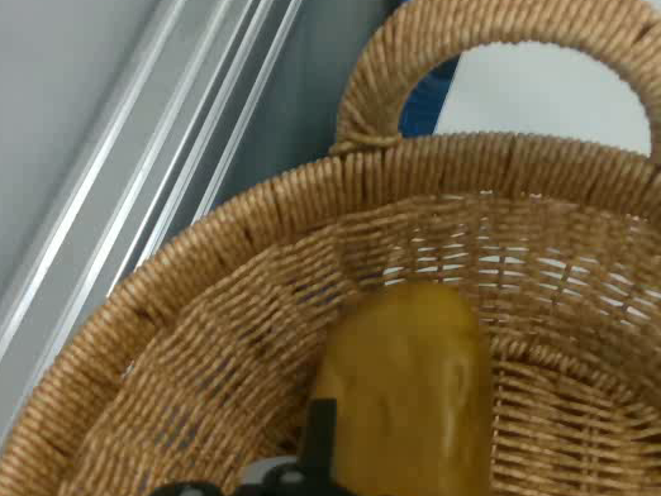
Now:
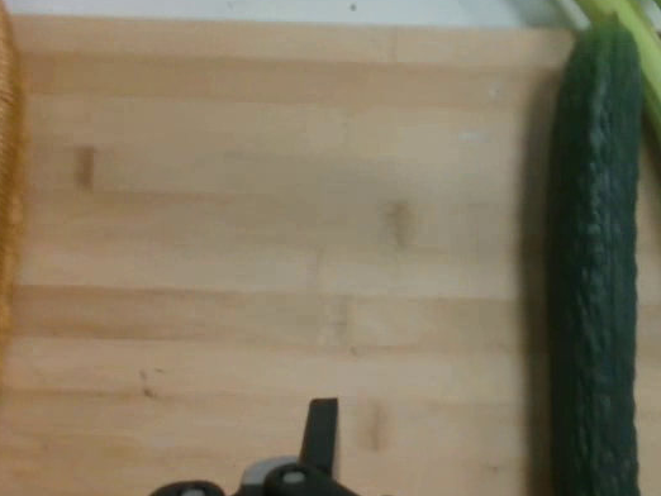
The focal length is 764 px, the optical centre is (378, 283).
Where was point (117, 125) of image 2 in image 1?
out of view
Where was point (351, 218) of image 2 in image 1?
out of view
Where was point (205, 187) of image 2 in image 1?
out of view
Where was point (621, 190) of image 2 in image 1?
out of view
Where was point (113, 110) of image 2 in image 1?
out of view
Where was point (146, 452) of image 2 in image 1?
out of view
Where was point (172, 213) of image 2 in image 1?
out of view
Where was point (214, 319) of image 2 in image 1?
out of view
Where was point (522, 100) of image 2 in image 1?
out of view
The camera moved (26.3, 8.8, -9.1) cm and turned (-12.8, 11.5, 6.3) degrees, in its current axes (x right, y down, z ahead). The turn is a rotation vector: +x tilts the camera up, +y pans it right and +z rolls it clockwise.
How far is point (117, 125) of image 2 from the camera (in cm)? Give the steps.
Same point in image 1: out of view, so can't triangulate
Estimated depth ≈ 37.0 cm
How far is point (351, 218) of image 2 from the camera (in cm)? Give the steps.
Same point in image 1: out of view, so can't triangulate
Estimated depth ≈ 36.2 cm
